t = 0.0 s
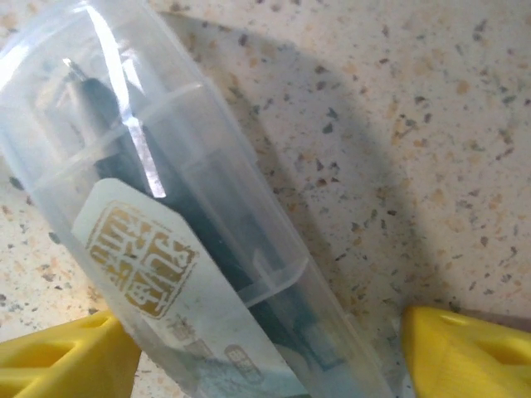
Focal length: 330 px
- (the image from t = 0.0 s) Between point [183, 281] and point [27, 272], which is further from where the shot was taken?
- Point [27, 272]
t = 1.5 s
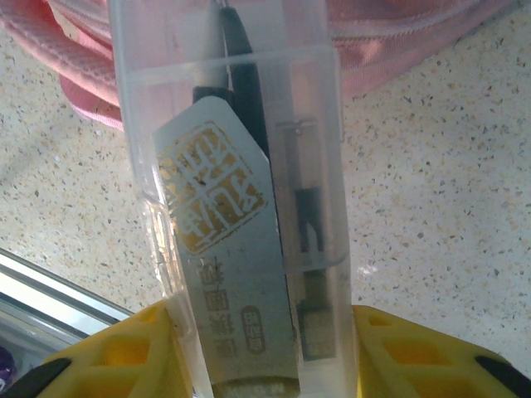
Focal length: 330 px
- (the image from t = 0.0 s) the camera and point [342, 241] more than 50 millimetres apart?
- Yes
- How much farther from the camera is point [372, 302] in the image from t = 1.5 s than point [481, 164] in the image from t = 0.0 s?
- 137 millimetres
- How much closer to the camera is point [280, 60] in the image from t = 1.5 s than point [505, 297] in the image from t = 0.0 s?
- 29 millimetres
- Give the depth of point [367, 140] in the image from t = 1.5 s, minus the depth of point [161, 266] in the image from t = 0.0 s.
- 119 millimetres
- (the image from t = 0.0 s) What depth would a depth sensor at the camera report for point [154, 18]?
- 67 millimetres
